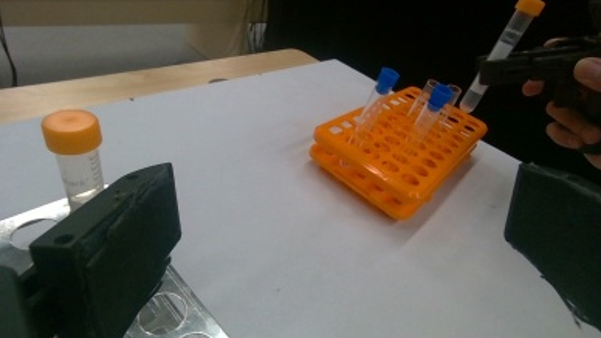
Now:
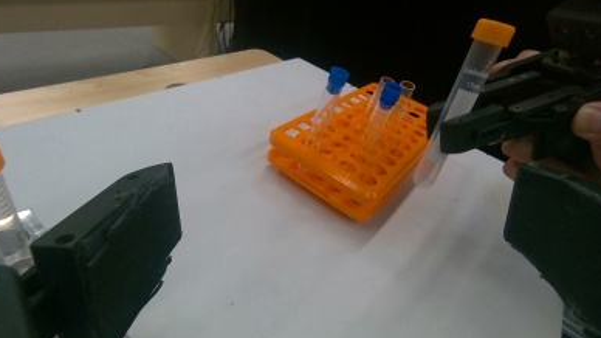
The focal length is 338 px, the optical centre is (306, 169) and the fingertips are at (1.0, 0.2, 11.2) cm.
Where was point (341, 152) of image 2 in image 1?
[383, 152]
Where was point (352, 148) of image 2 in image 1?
[394, 148]
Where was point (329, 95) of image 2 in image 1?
[377, 95]
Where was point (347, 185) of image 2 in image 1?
[390, 183]
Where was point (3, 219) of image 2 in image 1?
[91, 190]
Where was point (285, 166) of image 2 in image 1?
[327, 163]
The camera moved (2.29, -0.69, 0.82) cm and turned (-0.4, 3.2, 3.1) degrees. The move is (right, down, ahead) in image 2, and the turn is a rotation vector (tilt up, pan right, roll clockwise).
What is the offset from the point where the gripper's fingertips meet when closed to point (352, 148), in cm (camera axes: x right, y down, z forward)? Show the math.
Same point in image 1: (394, 148)
Lens distortion: small
Without the rotation = (394, 148) rotated by (0.4, -3.2, -3.1) degrees = (373, 142)
Parallax in x = 373 - 352 = 21 px
Pixels from centre = 373 - 306 = 67 px
Depth = (focal length × move right - pixels from centre × move ahead) / parallax = (338 × 2.29 - 67 × 0.82) / 21 = (774.02 - 54.94) / 21 = 719.08 / 21 = 34.2 cm
Right of the camera = (x - centre x) × depth / focal length = (352 - 306) × 34.2 / 338 = 4.7 cm
Down from the camera = (y - centre y) × depth / focal length = (148 - 169) × 34.2 / 338 = -2.1 cm
From the fingertips = (right, down, depth) - fingertips = (4.7, -2.1, 34.2) - (1.0, 0.2, 11.2) = (3.7, -2.3, 23.0) cm
Between the fingers? no
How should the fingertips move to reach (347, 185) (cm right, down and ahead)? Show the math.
Same point in image 1: (390, 183)
Lens distortion: small
Without the rotation = (390, 183) rotated by (0.4, -3.2, -3.1) degrees = (371, 176)
Parallax in x = 371 - 347 = 24 px
Pixels from centre = 371 - 306 = 65 px
Depth = (focal length × move right - pixels from centre × move ahead) / parallax = (338 × 2.29 - 65 × 0.82) / 24 = (774.02 - 53.3) / 24 = 720.72 / 24 = 30.0 cm
Right of the camera = (x - centre x) × depth / focal length = (347 - 306) × 30.0 / 338 = 3.6 cm
Down from the camera = (y - centre y) × depth / focal length = (185 - 169) × 30.0 / 338 = 1.4 cm
From the fingertips = (right, down, depth) - fingertips = (3.6, 1.4, 30.0) - (1.0, 0.2, 11.2) = (2.6, 1.2, 18.8) cm
Between the fingers? no
